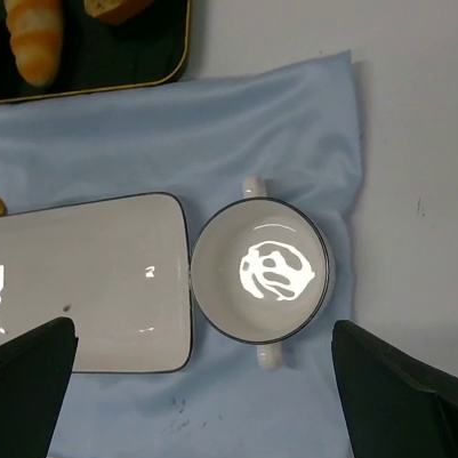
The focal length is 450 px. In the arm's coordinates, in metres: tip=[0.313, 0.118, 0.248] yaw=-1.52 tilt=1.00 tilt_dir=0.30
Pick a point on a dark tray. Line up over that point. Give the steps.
Dark tray: pixel (144, 51)
Where the gripper would land: (305, 317)
Offset right in the image ≈ -0.154 m
Offset up in the image ≈ 0.246 m
Image right, in the arm's axes = (cos(yaw), sin(yaw)) = (cos(-1.52), sin(-1.52)) = (0.051, -0.999)
Image up, in the arm's axes = (-sin(yaw), cos(yaw)) = (0.999, 0.051)
Move = offset right × image right + offset up × image up = -0.154 × (0.051, -0.999) + 0.246 × (0.999, 0.051) = (0.238, 0.166) m
Goal = tip + move = (0.313, 0.118) + (0.238, 0.166) = (0.551, 0.284) m
Distance to move = √(0.238² + 0.166²) = 0.290 m
Lined up before the move (within 0.02 m)? 0.290 ≥ 0.02, so no
